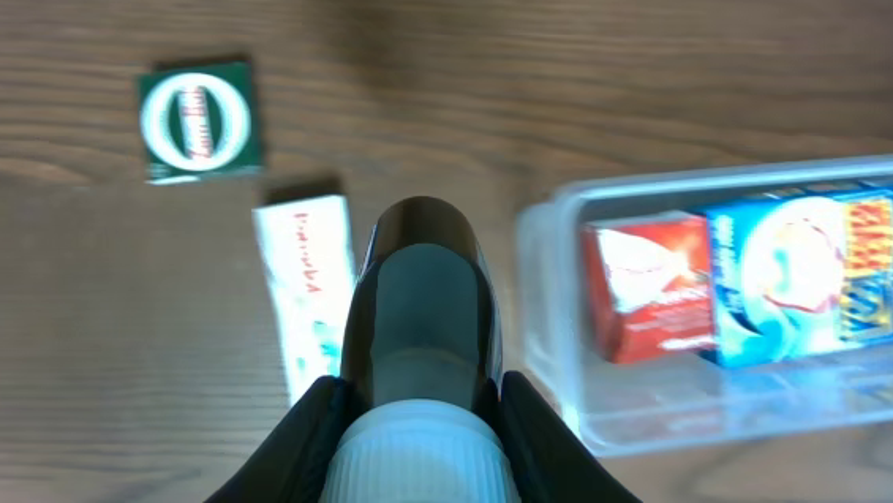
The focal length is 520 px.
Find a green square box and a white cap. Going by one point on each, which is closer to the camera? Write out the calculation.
Green square box: at (201, 133), depth ≈ 29.3 cm
White cap: at (419, 450), depth ≈ 7.0 cm
Compare the depths: 7.0 < 29.3
Answer: white cap
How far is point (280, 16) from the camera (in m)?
0.32
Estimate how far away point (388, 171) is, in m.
0.33
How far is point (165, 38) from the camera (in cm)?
31.6
